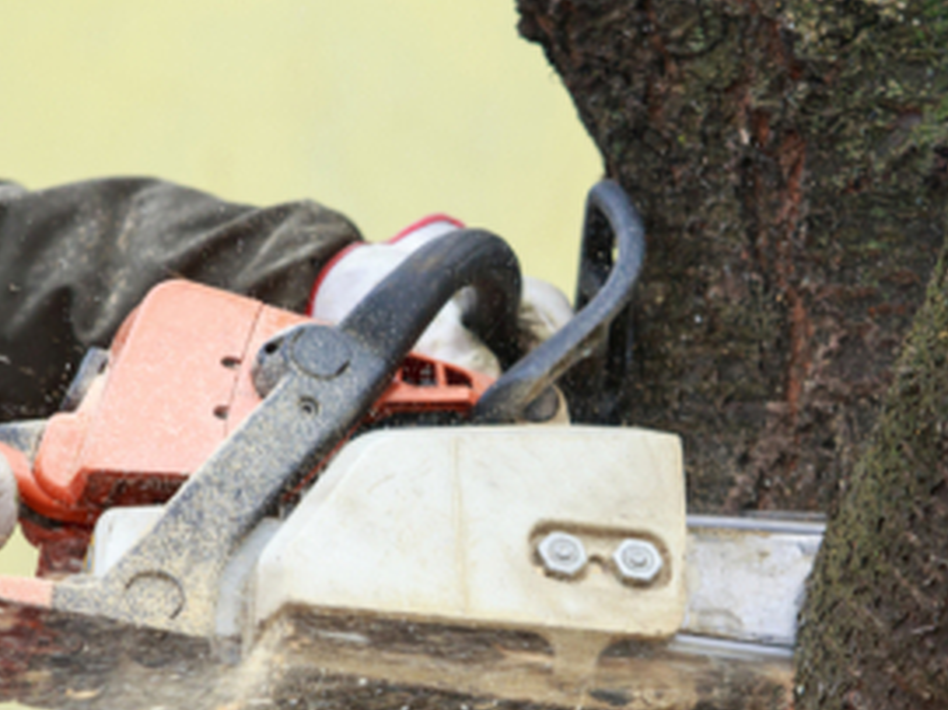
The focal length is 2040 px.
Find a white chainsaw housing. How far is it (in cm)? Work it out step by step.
Position in the image: (484, 536)
Opposite edges: (260, 554), (687, 526)
Size in pixels = √((687 - 260)² + (554 - 526)²) = 428 px
Real size ≈ 18.2 cm
Distance from the camera = focal length · real size / size in pixels = 2040 · 18.2 / 428 = 86.7 cm
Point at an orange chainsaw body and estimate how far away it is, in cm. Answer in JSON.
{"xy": [61, 512], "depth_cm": 103.0}
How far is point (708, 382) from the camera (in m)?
1.067
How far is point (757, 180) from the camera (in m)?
1.032
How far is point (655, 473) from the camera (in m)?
0.890
